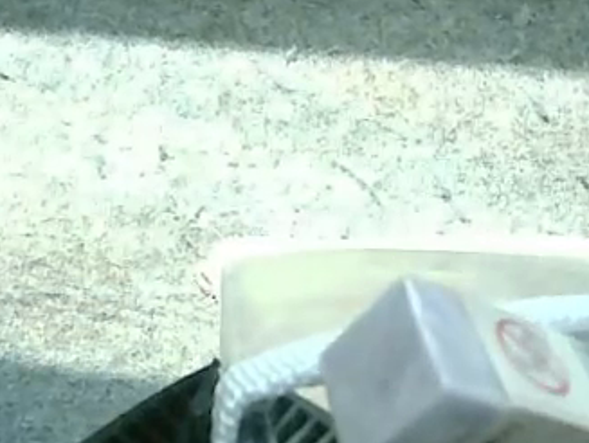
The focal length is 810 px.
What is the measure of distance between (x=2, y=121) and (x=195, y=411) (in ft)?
0.749

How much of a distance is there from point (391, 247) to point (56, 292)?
5.02 inches

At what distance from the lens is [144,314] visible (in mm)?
301

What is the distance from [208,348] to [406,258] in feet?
0.264

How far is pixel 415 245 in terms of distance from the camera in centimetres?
31.3

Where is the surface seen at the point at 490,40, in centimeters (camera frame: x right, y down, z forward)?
(7.9, -7.3, 34.0)

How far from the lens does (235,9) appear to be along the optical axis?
1.105 feet

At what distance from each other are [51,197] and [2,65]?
0.059 metres

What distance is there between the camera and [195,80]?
1.074ft

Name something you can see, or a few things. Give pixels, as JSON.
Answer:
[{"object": "pouch", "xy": [429, 281]}]

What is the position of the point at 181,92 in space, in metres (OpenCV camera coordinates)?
(-0.045, -0.051, 0.325)

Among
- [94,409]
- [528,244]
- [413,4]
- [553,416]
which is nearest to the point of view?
[553,416]

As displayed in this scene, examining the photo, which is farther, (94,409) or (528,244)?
(528,244)

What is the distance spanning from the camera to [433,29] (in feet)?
1.115

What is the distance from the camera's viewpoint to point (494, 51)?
1.112 feet

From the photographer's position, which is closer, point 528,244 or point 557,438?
point 557,438

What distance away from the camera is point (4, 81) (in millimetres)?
322

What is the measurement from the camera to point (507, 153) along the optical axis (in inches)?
12.89
